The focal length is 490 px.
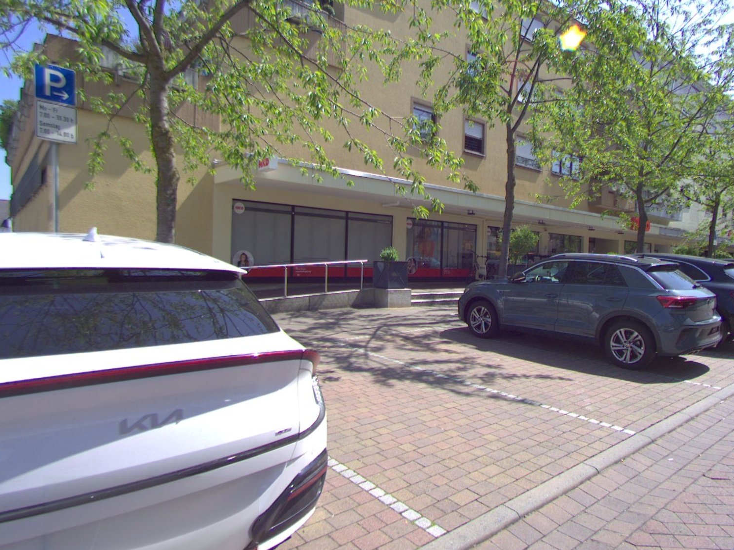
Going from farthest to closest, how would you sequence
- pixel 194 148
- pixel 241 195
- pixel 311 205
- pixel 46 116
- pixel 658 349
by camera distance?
1. pixel 311 205
2. pixel 241 195
3. pixel 194 148
4. pixel 658 349
5. pixel 46 116

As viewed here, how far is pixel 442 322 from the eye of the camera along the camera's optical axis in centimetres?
1006

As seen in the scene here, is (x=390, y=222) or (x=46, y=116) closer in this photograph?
(x=46, y=116)

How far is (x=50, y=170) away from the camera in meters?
10.8

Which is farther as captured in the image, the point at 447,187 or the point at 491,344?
the point at 447,187

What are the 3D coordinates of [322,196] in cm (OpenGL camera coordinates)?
(-133, 231, -1493)

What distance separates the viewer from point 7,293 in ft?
6.08

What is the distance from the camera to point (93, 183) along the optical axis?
1130 cm

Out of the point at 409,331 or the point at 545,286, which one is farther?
the point at 409,331

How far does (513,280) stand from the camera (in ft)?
26.9

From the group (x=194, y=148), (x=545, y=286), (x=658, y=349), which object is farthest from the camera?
(x=194, y=148)

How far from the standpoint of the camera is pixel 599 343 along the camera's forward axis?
7085 mm

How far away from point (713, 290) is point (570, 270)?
6.54 ft

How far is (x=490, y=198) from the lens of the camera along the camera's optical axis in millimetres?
16507

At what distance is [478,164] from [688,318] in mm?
13937

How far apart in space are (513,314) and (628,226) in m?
18.2

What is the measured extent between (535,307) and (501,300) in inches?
26.1

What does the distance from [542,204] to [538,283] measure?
11733 millimetres

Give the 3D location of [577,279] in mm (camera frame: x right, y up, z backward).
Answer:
(3240, -64, -7343)

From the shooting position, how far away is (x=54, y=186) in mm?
10879

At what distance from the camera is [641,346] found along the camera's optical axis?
21.4ft

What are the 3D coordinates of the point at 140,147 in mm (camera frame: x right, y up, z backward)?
(-5323, 2908, -11763)

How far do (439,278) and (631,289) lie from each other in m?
11.6
